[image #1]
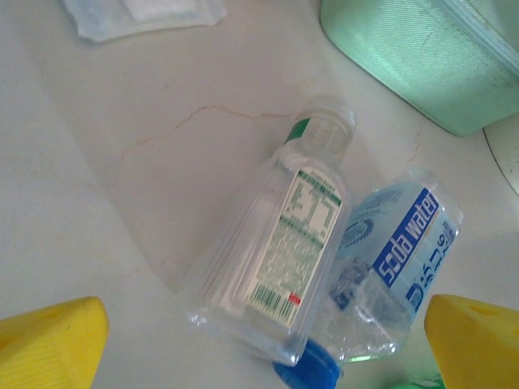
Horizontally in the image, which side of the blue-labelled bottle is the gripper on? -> Left.
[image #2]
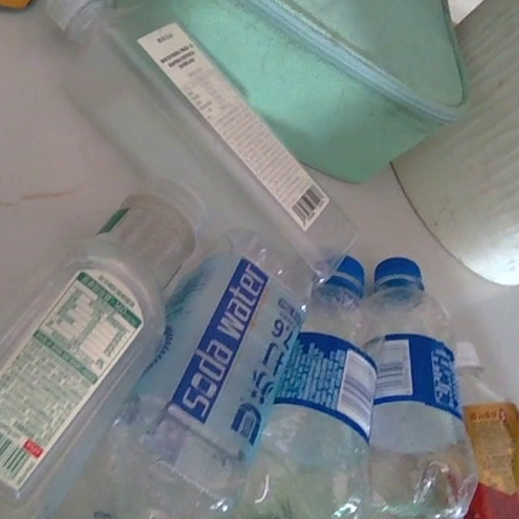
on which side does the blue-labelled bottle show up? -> Left.
